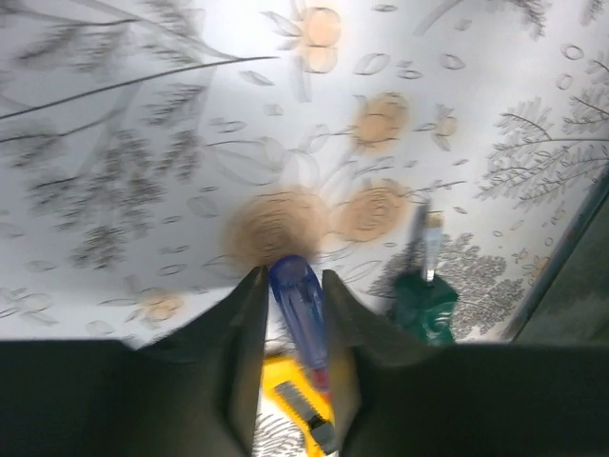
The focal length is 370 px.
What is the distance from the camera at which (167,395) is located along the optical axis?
4.6 cm

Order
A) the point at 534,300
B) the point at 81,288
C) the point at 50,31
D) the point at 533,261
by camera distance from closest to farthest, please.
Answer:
the point at 50,31 → the point at 81,288 → the point at 533,261 → the point at 534,300

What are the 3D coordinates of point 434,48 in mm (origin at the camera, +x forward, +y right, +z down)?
(120, 45, -60)

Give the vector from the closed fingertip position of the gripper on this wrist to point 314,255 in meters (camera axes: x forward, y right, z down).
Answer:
(0.006, 0.009, -0.008)

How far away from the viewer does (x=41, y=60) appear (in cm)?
8.7

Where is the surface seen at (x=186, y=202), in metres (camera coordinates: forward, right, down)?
(0.122, -0.036, -0.010)

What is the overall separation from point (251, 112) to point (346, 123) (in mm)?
33

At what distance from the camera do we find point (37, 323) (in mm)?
128

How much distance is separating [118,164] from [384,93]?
0.087 metres

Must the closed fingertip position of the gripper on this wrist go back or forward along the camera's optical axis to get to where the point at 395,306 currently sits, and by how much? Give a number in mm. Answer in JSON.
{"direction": "forward", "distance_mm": 47}

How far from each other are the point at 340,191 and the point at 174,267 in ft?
0.219

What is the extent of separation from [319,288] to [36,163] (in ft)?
0.342

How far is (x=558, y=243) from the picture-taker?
21.8 cm

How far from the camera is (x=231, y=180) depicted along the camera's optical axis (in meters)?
0.123

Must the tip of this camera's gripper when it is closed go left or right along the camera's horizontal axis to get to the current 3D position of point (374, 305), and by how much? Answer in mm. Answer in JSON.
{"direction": "right", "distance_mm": 41}

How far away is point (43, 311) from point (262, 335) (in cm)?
7.6

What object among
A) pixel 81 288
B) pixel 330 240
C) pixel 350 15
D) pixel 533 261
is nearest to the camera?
pixel 350 15

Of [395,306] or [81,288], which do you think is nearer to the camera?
[81,288]

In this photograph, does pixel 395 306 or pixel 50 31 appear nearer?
pixel 50 31

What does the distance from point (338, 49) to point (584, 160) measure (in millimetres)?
149

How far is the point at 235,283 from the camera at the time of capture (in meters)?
0.149

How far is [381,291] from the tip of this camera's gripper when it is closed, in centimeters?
5.7

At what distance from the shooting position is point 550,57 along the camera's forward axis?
5.45 inches

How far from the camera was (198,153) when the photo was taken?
0.114 m

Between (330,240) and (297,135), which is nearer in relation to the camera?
(297,135)

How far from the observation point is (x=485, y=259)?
0.201 meters

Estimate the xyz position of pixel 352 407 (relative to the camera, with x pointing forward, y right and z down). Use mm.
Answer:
(63, 9, 30)
